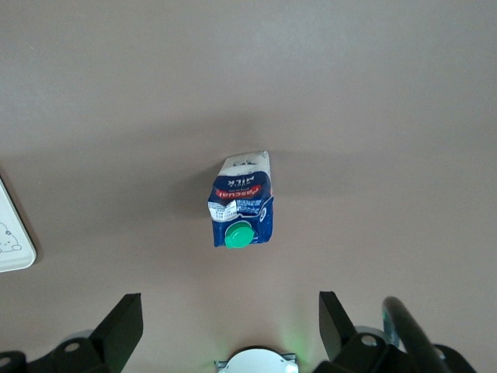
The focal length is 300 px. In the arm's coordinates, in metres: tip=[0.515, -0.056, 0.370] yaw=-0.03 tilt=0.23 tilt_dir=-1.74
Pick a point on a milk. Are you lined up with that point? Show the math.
Milk: pixel (241, 203)
Going straight down, the gripper lands at: (247, 154)
Error right in the picture: about -0.002 m
Error up in the picture: about -0.018 m
Picture right, in the arm's axes = (cos(yaw), sin(yaw)) = (cos(-0.03), sin(-0.03)) = (1.000, -0.030)
Picture up, in the arm's axes = (-sin(yaw), cos(yaw)) = (0.030, 1.000)
Move = error right * picture right + error up * picture up = -0.002 * (1.000, -0.030) + (-0.018) * (0.030, 1.000) = (-0.003, -0.018) m
New position = tip + move = (0.515, -0.056) + (-0.003, -0.018) = (0.512, -0.074) m
Distance to move = sqrt((-0.003)^2 + (-0.018)^2) = 0.018 m
Lined up (within 0.02 m)? 0.018 < 0.02, so yes
